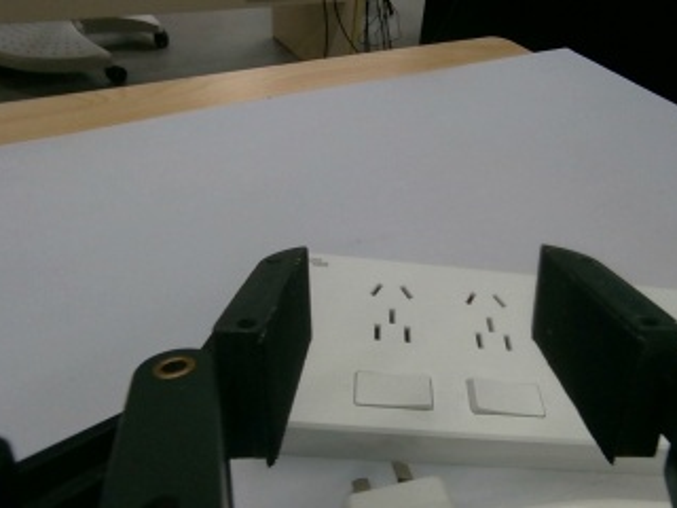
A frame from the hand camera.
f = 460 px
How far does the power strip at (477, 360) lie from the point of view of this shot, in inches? The power strip at (477, 360) sits about 7.2 inches away.
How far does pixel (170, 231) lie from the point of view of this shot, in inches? Pixel (170, 231) sits about 10.2 inches away.
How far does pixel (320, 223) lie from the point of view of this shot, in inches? Pixel (320, 223) sits about 10.8 inches away.
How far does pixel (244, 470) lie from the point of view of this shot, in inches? Pixel (244, 470) sits about 6.8 inches away.
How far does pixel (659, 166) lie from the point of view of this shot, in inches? Pixel (659, 166) sits about 14.2 inches away.
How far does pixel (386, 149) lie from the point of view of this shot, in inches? Pixel (386, 149) sits about 13.3 inches away.
